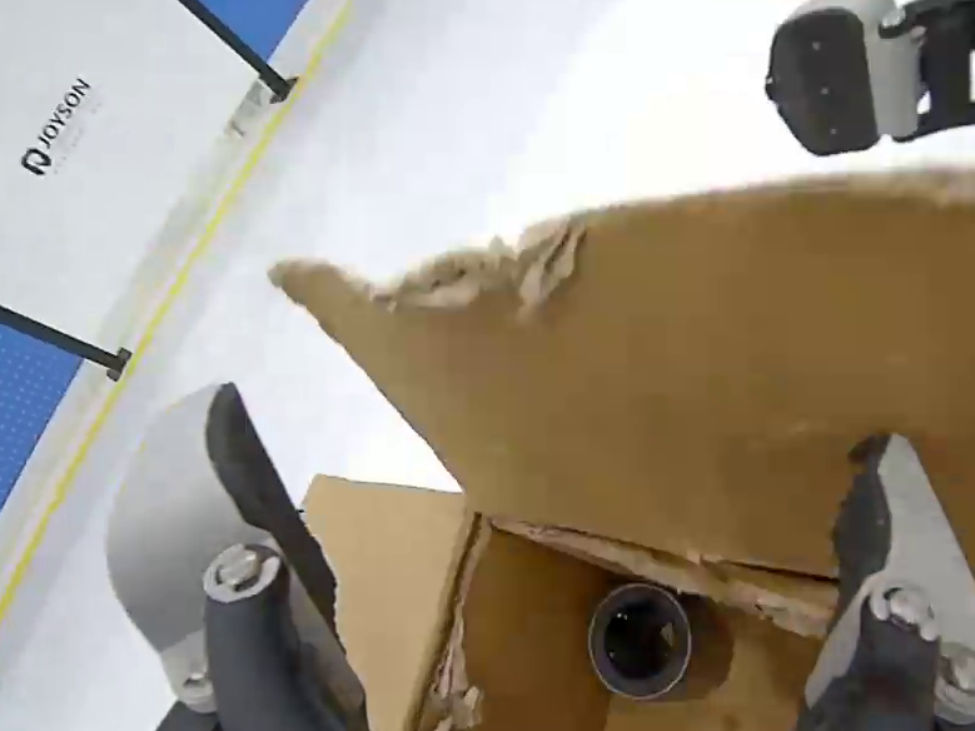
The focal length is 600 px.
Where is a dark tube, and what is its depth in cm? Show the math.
Pixel: (641, 636)
Edge pixels: (588, 628), (694, 654)
Size in pixels = √((694 − 588)² + (654 − 628)²) = 109 px
Actual size ≈ 5.2 cm
Distance = focal length × actual size / size in pixels = 600 × 5.2 / 109 = 28.6 cm
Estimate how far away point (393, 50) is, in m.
2.299
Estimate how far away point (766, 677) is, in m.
0.305
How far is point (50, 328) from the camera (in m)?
2.250
